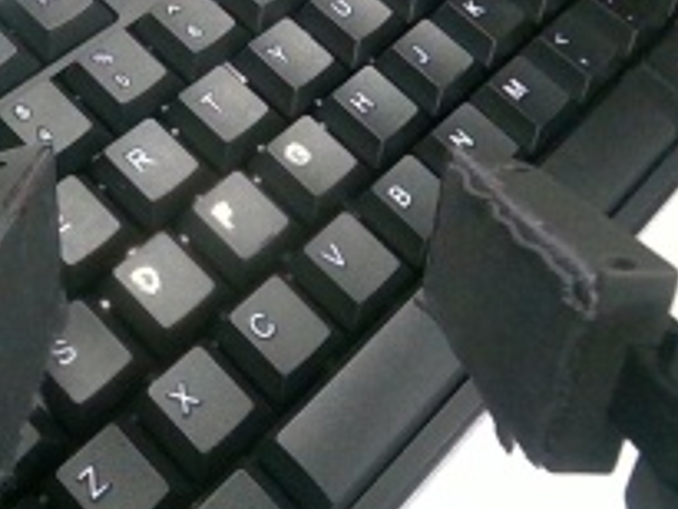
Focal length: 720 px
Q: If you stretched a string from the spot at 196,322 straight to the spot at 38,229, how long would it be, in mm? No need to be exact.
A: 40 mm.
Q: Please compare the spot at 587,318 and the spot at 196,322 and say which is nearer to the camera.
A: The spot at 587,318.
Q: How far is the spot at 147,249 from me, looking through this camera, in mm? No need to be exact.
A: 121 mm.
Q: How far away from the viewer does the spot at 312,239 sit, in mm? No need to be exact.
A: 131 mm.
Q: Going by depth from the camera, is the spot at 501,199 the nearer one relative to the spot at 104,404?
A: Yes.
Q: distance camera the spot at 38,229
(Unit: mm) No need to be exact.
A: 87 mm.
